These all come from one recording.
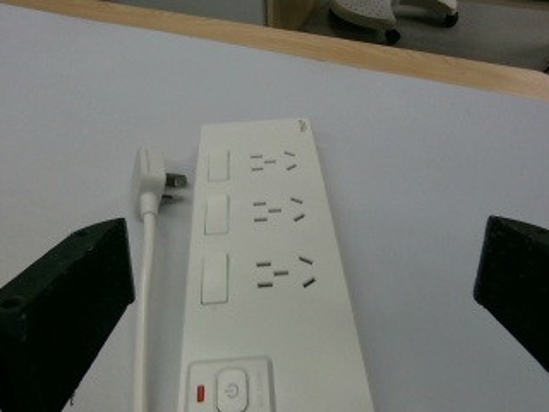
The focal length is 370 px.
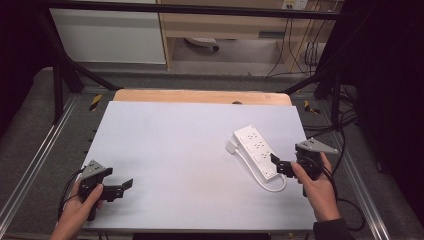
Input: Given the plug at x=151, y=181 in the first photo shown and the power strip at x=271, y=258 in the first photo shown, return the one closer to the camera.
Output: the power strip
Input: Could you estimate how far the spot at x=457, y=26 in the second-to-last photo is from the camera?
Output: 1822 mm
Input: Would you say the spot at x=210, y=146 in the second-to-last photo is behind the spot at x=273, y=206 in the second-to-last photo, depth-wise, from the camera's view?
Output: yes
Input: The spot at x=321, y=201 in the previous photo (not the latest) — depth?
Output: 234 mm
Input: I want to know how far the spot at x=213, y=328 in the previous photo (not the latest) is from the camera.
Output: 181 mm
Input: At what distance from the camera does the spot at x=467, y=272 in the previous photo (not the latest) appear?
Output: 228 mm
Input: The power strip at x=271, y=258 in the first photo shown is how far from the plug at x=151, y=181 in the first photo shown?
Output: 95 mm
